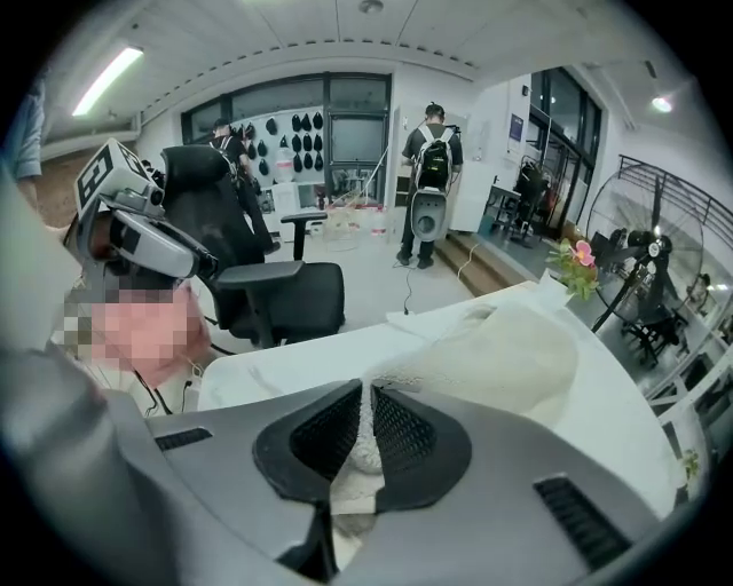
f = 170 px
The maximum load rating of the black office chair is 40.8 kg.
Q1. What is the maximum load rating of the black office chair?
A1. 40.8 kg

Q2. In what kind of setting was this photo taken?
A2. An indoor workspace

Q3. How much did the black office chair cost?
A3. The price of the black office chair cannot be determined from the photo.

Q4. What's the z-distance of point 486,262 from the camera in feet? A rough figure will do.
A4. 6 ft

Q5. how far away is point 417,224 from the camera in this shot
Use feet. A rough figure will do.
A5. 5 ft

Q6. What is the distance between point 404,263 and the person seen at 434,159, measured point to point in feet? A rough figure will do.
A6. 4 ft

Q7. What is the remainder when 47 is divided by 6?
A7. The remainder when 47 is divided by 6 is 5.

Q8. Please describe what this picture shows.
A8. A fisheye view over a gripper with black textured jaws shows a white table, a black office chair, a large fan, a pink flower and people standing in an indoor workspace.

